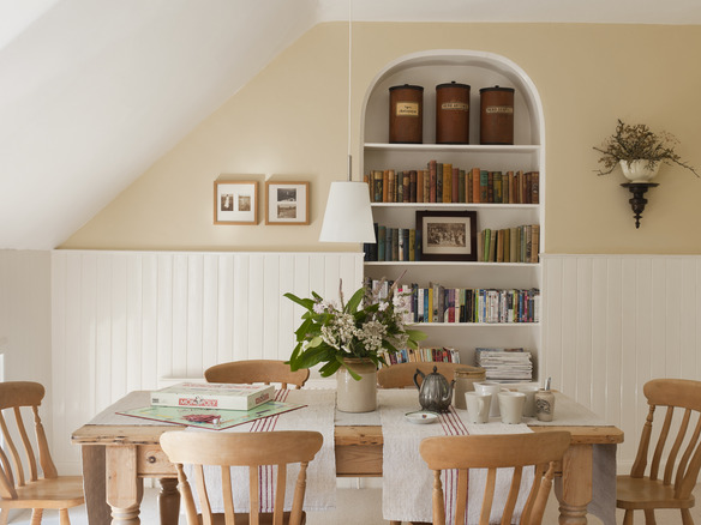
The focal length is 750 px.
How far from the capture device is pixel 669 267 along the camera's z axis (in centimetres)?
435

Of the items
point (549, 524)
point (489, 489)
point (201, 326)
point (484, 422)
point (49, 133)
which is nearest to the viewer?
point (489, 489)

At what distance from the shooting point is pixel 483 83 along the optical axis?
4737 millimetres

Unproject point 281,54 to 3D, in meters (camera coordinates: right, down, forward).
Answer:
(-0.40, -1.22, 4.36)

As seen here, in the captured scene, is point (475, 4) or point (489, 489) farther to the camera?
point (475, 4)

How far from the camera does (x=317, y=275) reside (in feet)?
14.3

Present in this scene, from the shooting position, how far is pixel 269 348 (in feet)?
14.3

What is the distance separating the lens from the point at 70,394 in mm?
4335

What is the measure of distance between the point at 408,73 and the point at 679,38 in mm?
1623

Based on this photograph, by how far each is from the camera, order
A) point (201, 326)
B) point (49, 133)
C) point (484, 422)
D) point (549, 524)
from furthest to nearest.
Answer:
point (201, 326), point (549, 524), point (49, 133), point (484, 422)

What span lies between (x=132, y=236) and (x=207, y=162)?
616 mm

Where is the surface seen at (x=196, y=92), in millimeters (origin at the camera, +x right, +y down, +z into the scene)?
(-808, -890, 3920)

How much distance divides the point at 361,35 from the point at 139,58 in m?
1.69

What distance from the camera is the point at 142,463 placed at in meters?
2.38

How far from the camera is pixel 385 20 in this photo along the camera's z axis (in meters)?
4.37

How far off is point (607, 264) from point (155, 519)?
2856 mm

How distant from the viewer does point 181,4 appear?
293cm

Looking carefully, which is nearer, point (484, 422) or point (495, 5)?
point (484, 422)

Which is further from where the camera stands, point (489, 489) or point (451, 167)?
point (451, 167)

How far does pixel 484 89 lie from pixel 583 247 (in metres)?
1.12

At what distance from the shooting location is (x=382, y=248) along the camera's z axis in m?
4.50

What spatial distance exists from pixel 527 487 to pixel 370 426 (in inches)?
21.0

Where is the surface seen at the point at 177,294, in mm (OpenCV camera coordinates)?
(-1009, 185, 4357)
